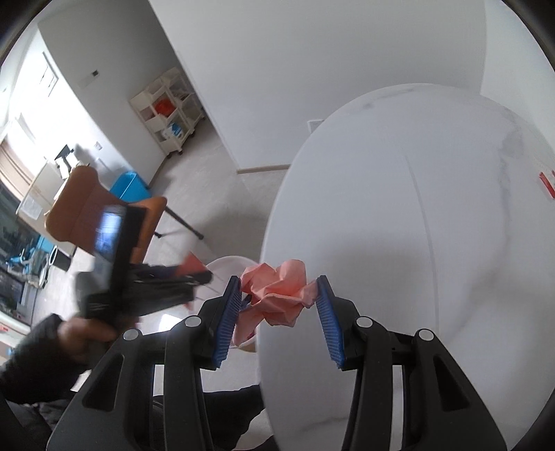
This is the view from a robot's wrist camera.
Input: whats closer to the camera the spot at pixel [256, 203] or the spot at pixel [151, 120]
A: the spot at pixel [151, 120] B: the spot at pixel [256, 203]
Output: B
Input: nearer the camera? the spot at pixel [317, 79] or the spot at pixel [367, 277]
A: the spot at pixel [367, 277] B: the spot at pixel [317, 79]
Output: A
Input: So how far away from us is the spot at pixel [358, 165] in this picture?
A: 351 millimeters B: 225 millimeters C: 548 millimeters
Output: A
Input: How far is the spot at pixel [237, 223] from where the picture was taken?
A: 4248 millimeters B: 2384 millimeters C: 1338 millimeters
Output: C
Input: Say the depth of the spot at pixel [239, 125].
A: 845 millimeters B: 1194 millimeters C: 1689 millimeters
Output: B
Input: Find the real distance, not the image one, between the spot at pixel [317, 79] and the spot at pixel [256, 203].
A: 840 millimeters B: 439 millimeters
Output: A
